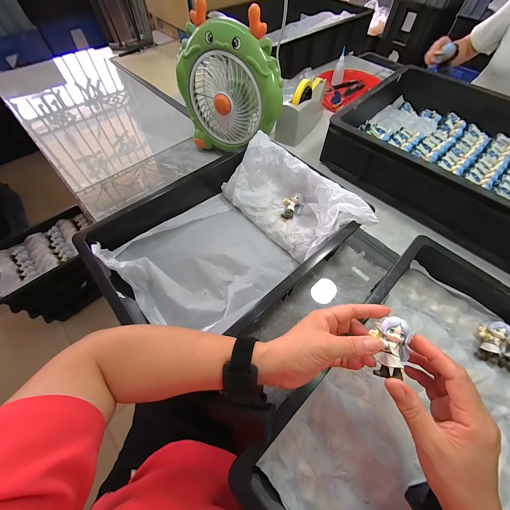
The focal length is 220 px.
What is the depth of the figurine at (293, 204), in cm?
48.3
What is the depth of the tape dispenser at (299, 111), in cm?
66.8
